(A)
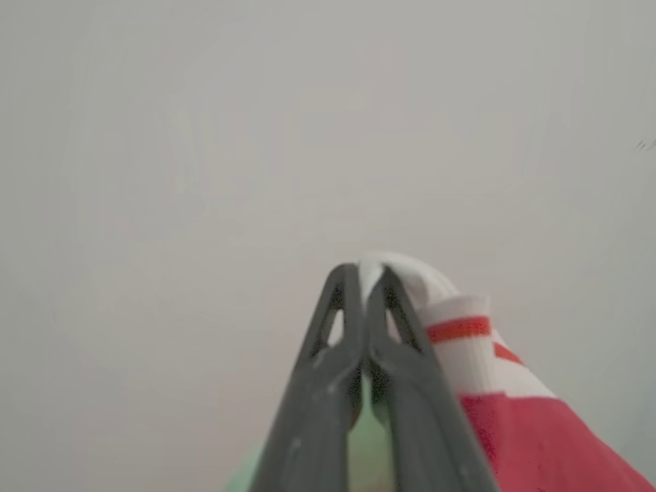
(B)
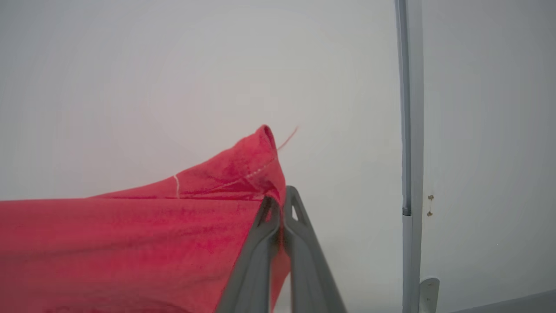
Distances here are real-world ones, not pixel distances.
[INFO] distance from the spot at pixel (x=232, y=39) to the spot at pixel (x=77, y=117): 0.272 m
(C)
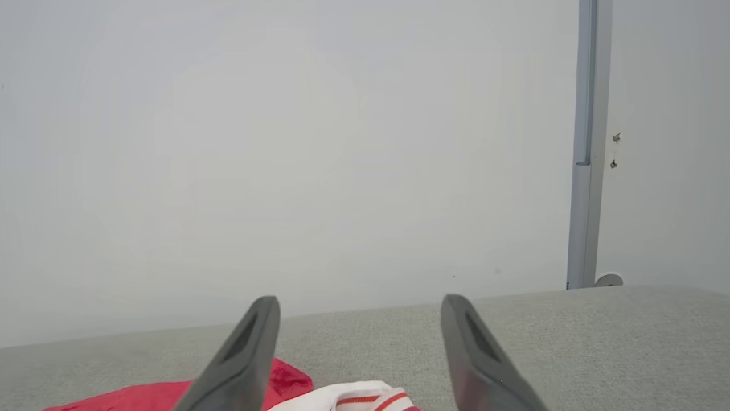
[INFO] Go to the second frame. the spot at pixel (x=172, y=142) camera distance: 0.340 m
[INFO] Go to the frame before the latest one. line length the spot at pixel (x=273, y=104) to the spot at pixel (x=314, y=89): 0.071 m
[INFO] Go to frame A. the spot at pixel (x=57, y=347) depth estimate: 0.227 m
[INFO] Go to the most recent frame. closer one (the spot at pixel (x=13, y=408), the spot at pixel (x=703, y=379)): the spot at pixel (x=703, y=379)
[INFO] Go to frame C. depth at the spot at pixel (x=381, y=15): 0.494 m
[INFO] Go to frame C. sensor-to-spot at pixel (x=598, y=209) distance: 0.601 m
